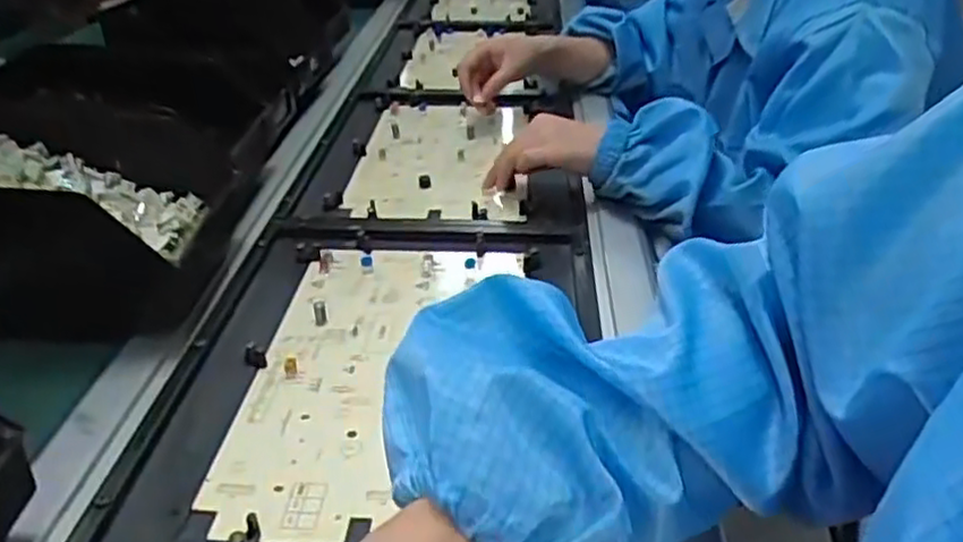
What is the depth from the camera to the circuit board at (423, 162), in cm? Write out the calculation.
Edges: (343, 191), (526, 194)
True span parallel to the image plane ≈ 19.6 cm
Span in pixels = √((526 - 343)² + (194 - 191)²) = 183 px
Focal length ≈ 760 px
Distance = focal length · true span / span in pixels = 760 · 19.6 / 183 = 81.4 cm
